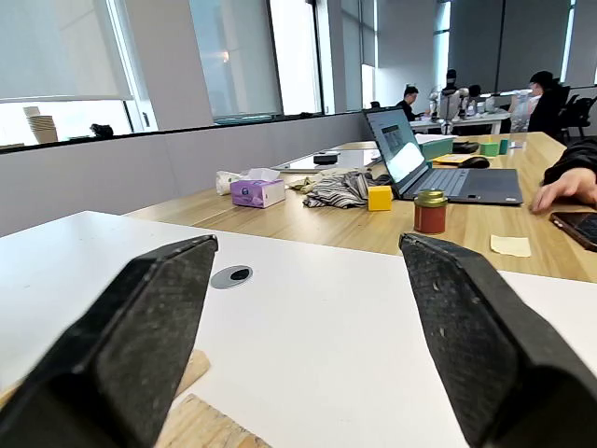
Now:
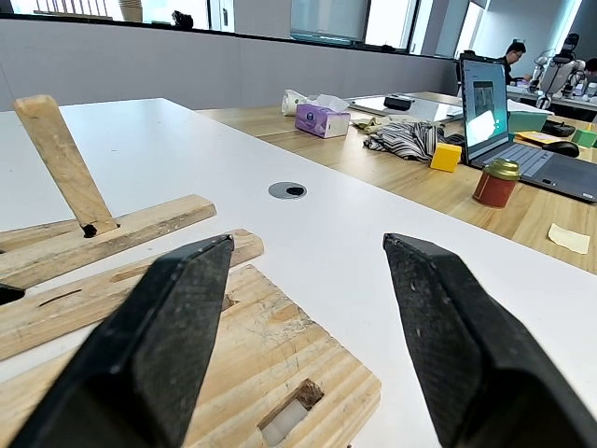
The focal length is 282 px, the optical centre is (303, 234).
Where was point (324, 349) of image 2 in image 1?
out of view
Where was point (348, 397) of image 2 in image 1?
out of view
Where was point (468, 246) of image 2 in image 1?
hidden
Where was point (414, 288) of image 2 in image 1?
on the gripper
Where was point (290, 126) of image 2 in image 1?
[228, 204]
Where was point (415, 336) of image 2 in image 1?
on the gripper
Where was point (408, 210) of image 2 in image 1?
[358, 261]
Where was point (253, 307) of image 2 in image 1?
out of view
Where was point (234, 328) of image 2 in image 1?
out of view
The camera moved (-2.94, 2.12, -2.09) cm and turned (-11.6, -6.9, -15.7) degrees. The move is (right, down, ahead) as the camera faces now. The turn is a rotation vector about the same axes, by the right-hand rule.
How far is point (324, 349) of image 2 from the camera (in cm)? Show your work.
Match in image 1: out of view, so can't triangulate
Depth: about 18.5 cm
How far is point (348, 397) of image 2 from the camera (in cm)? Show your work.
Match in image 1: out of view, so can't triangulate
Depth: about 16.3 cm
